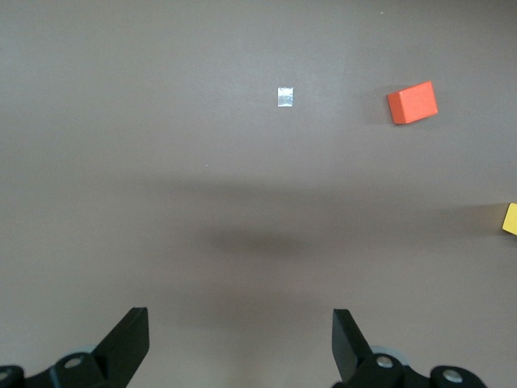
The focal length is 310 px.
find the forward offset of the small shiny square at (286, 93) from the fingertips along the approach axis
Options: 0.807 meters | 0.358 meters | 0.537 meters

0.358 meters

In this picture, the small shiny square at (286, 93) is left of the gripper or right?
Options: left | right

right

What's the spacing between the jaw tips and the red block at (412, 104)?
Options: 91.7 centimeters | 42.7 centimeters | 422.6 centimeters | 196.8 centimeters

42.7 centimeters

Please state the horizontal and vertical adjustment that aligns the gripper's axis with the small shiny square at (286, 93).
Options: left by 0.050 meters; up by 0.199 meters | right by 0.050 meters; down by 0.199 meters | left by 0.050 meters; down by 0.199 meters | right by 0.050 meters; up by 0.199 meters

right by 0.050 meters; up by 0.199 meters

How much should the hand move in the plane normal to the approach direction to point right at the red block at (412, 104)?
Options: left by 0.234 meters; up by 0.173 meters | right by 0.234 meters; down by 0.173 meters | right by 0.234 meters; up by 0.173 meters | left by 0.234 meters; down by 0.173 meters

right by 0.234 meters; up by 0.173 meters

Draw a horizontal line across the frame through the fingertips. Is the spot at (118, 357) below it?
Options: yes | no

yes

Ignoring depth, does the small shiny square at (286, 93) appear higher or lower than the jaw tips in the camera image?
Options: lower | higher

higher

